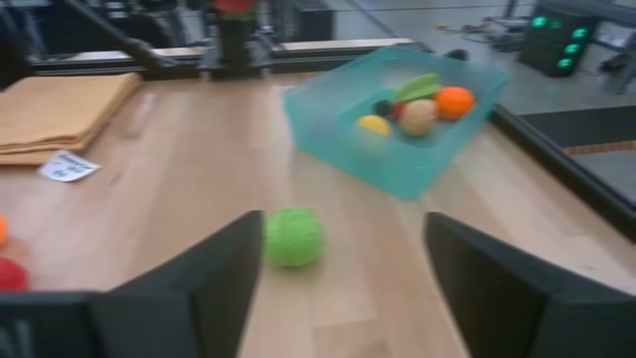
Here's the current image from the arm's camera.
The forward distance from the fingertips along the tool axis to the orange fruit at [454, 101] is 13.7 inches.
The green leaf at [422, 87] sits 16.1 inches from the gripper's fingertips.
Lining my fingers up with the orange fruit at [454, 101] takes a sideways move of 6.9 inches right.
